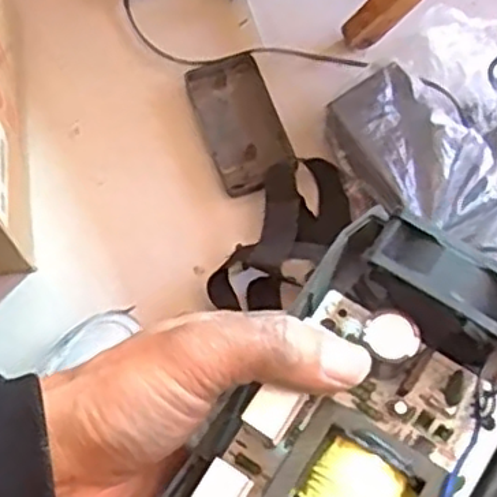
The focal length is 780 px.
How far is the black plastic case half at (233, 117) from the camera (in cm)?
86.3
